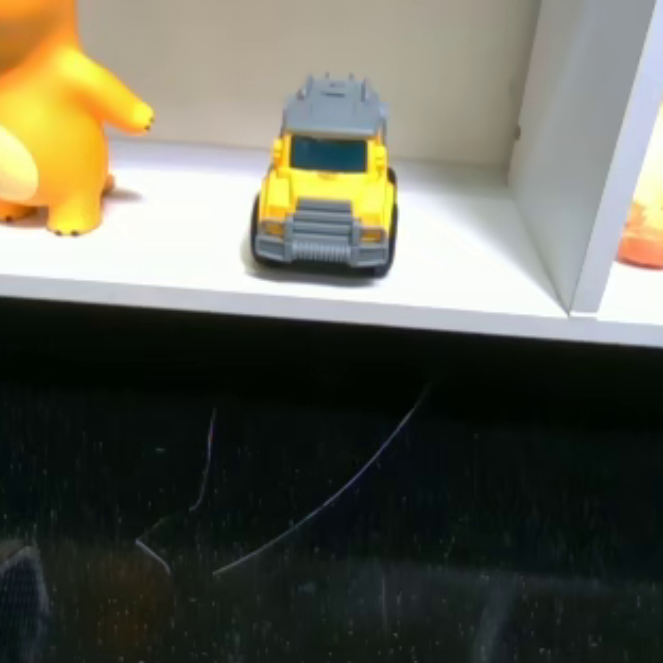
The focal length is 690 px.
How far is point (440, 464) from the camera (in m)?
0.35
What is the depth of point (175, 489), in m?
0.32
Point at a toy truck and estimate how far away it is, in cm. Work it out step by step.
Position in the image: (326, 211)
Edges: (270, 168), (397, 180)
Apparent span = √((397 − 270)² + (180 − 168)²) = 128 px
Physical span ≈ 5.3 cm
Distance from the camera = focal length × physical span ÷ apparent span = 690 × 5.3 ÷ 128 = 28.6 cm
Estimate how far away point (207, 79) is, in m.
0.43
